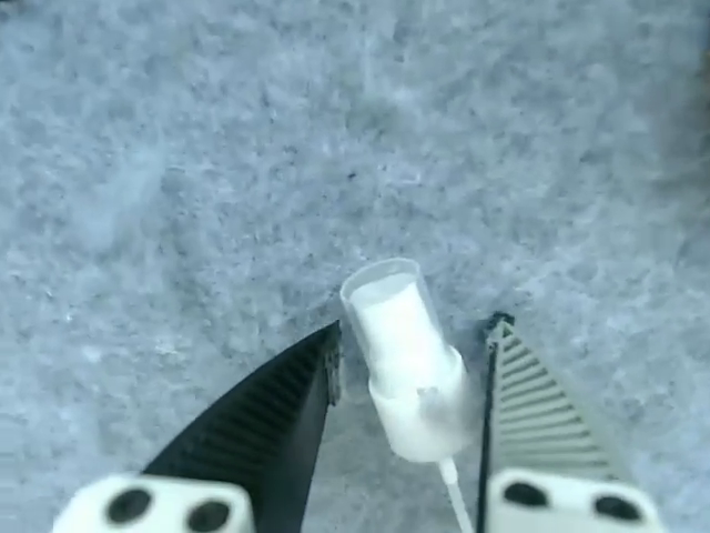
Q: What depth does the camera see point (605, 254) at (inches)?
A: 4.2in
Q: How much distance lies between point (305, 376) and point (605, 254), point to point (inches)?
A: 2.7in
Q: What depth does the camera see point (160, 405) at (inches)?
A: 5.2in
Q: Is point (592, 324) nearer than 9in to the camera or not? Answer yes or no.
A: yes
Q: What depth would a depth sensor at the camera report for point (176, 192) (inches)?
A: 4.1in
